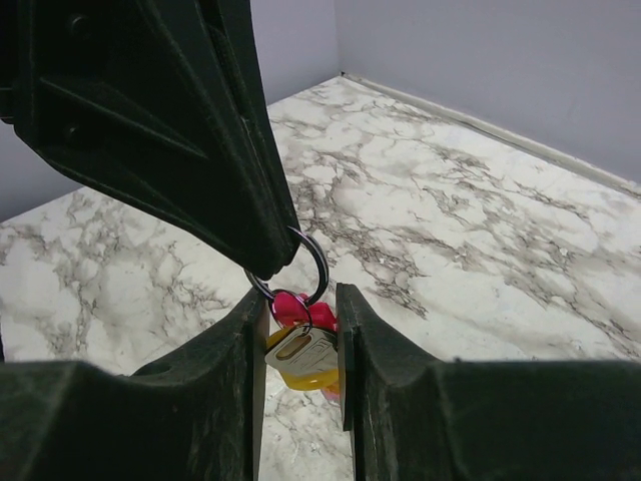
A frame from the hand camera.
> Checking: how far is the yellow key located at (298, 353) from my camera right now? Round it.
Roughly 14 centimetres.
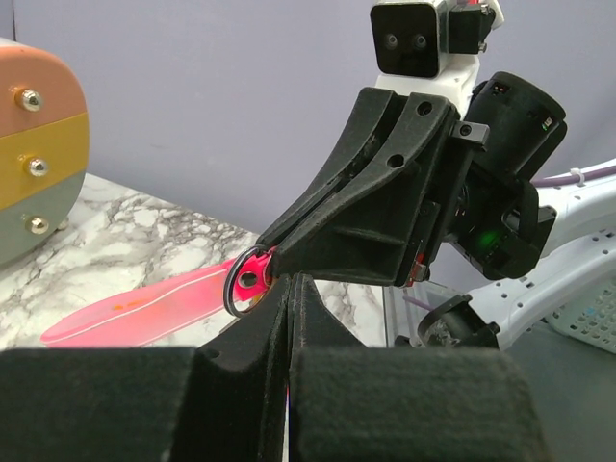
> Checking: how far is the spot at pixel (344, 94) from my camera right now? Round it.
Roughly 62 centimetres.
